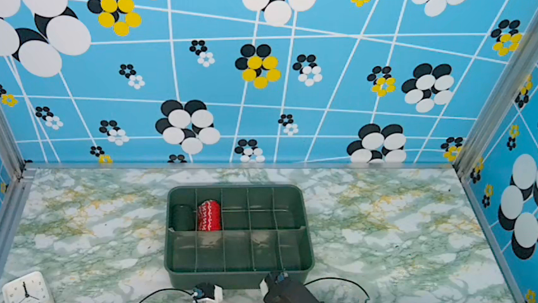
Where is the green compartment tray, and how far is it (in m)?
(208, 230), 1.031 m
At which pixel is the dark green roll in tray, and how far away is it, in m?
(184, 215), 1.049 m
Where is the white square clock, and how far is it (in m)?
(25, 296), 0.957 m
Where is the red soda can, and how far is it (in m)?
(211, 215), 1.049 m
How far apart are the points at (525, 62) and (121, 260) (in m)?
0.964
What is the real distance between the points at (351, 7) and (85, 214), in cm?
74.4
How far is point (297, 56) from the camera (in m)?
1.032
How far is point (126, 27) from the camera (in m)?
0.982
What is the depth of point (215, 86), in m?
1.090
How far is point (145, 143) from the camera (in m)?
1.216
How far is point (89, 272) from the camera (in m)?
1.028
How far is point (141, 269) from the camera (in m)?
1.032
